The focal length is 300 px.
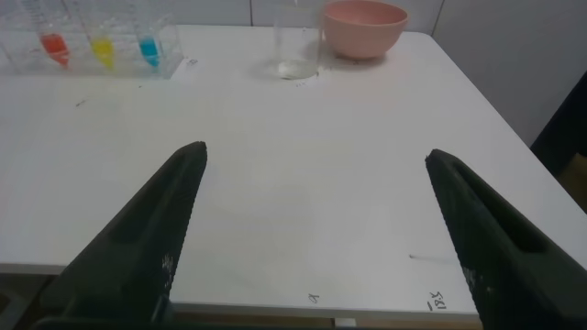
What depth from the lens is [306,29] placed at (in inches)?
16.93

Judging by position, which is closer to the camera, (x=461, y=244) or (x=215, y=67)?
(x=461, y=244)

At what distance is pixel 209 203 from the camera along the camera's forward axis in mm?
290

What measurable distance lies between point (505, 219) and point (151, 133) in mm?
373

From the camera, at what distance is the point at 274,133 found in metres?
0.372

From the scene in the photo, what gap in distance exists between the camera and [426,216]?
28.3cm

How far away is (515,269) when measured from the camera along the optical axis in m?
0.072

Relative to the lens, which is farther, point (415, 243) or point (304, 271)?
point (415, 243)

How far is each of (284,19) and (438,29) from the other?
16.01 inches

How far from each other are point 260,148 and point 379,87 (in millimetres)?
229

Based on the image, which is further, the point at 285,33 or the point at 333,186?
the point at 285,33

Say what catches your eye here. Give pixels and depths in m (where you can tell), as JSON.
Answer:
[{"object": "blue tube", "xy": [149, 50], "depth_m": 0.446}, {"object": "beaker", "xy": [298, 46]}]

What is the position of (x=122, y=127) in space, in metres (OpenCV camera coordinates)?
(-0.215, -0.051, 0.377)

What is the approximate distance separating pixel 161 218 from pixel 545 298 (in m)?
0.094

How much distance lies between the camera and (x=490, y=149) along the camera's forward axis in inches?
14.08

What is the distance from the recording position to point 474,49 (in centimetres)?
66.6

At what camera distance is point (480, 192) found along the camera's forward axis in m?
0.093

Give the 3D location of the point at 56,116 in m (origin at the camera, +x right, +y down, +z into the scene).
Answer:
(-0.313, -0.068, 0.392)
